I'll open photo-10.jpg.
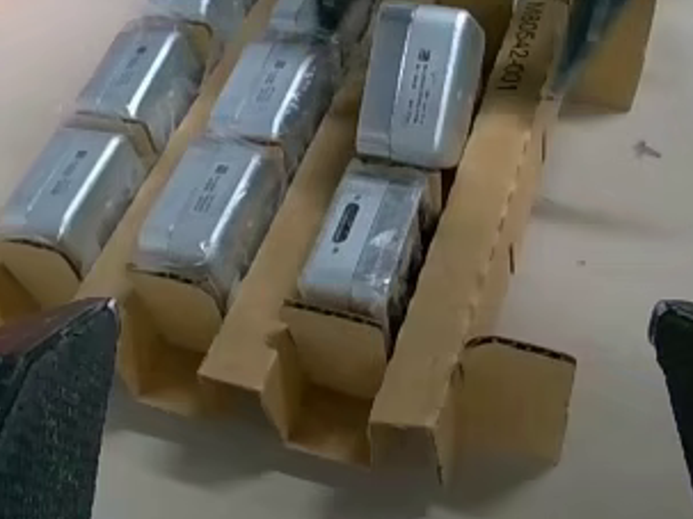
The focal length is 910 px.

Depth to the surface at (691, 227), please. 0.28 meters
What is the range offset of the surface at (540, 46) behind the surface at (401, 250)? 0.06 meters
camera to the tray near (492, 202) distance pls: 0.24 meters
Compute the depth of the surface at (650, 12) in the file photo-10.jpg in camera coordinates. 0.28 meters
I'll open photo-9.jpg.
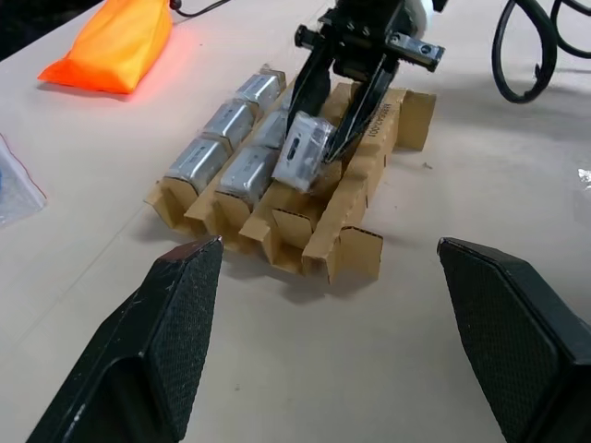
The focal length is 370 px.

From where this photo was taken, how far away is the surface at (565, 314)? 0.06 meters
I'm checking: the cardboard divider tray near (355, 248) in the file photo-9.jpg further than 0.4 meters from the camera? no
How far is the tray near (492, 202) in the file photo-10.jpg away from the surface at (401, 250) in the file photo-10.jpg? 0.04 meters
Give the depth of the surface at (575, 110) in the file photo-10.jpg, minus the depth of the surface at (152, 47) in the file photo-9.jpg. -0.14 meters
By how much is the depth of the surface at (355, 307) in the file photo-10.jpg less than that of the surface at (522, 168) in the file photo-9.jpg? 0.07 meters
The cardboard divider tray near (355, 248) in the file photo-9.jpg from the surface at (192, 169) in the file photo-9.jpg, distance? 0.12 meters
